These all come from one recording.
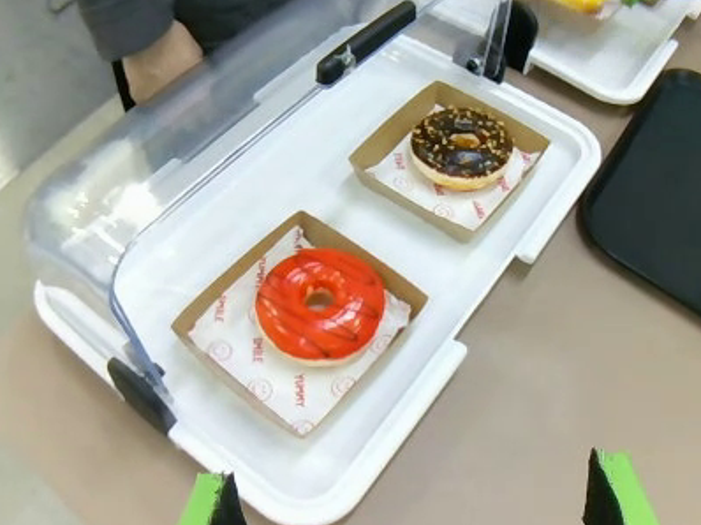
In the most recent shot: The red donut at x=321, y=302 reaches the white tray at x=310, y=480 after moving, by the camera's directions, 0.4 centimeters left, 12.0 centimeters down and 4.8 centimeters back.
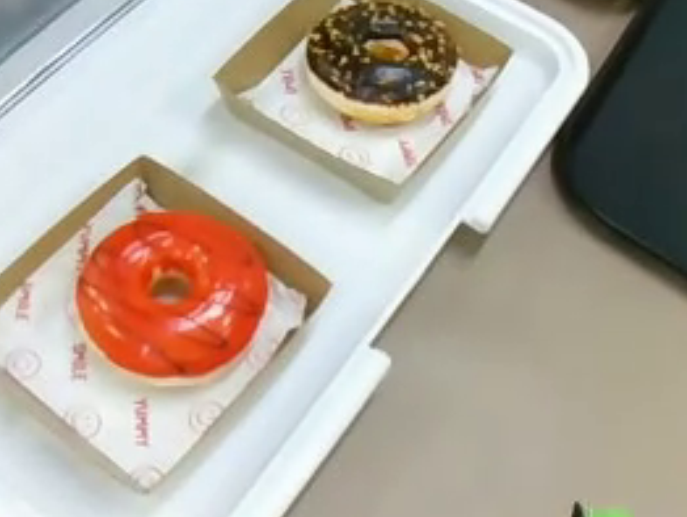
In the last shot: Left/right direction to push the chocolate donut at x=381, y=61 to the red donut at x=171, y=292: left.
